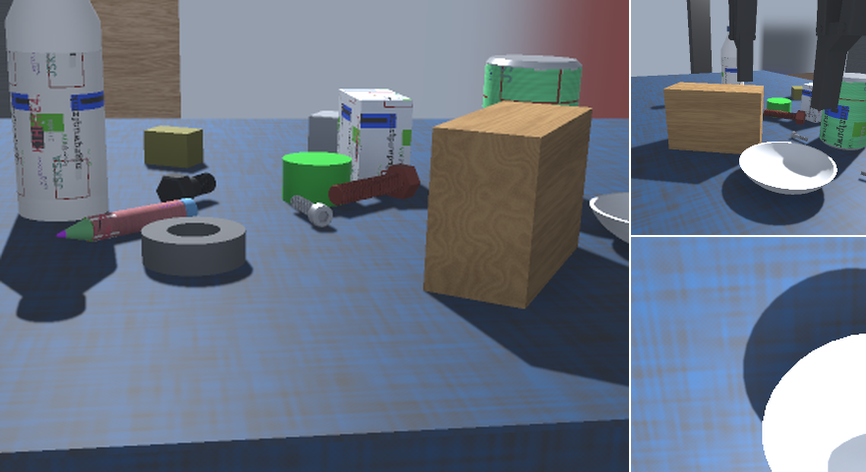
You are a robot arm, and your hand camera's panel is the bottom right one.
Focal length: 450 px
[request] Can you tell how far point 631,272 is from the camera in centimeters? Leave out the unit.
[reply] 22.9
[request] Is the distance from the camera to point 657,242 smaller than the distance from the camera to point 730,408? Return a boolean.
[reply] True
[request] Give the depth of point 663,363 relative to the camera. (Unit: centimeters) Leave out the unit.
[reply] 24.8
[request] What is the distance between the camera and point 771,255 in centimeters? Leave out the unit.
[reply] 22.3
